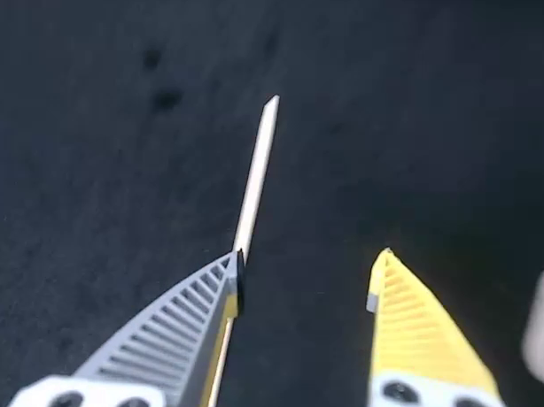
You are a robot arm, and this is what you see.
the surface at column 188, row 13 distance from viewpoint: 27.2 cm
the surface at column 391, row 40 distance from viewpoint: 26.4 cm
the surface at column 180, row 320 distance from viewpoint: 9.8 cm
